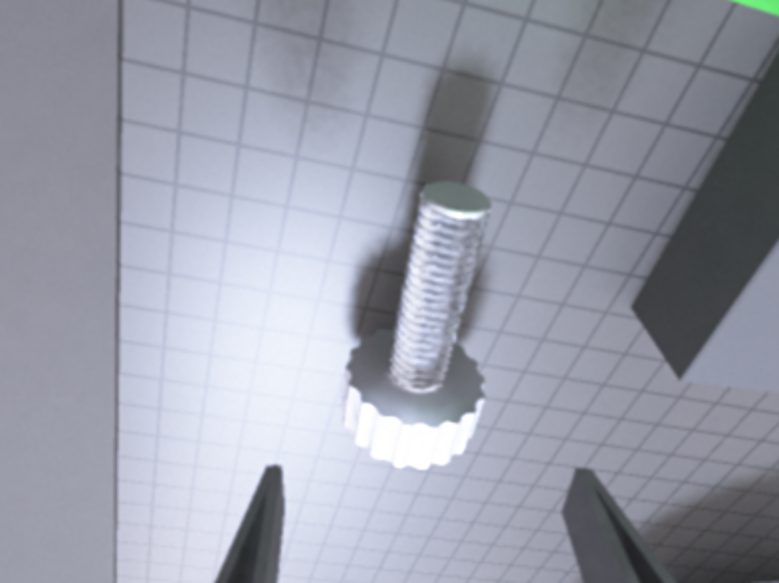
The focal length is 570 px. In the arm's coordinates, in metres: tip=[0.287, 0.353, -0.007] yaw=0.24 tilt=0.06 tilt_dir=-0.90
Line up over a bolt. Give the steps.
Bolt: pixel (413, 379)
Spot straight below the gripper: (405, 342)
Gap right in the picture ≈ 0.002 m
Gap up in the picture ≈ -0.008 m
Picture right, in the arm's axes = (cos(yaw), sin(yaw)) = (cos(0.24), sin(0.24)) = (0.971, 0.238)
Picture up, in the arm's axes = (-sin(yaw), cos(yaw)) = (-0.238, 0.971)
Move = gap right × picture right + gap up × picture up = 0.002 × (0.971, 0.238) + (-0.008) × (-0.238, 0.971) = (0.004, -0.007) m
New position = tip + move = (0.287, 0.353) + (0.004, -0.007) = (0.291, 0.346) m
Distance to move = √(0.004² + (-0.007)²) = 0.008 m
Lined up before moving (within 0.02 m)? 0.008 < 0.02, so yes
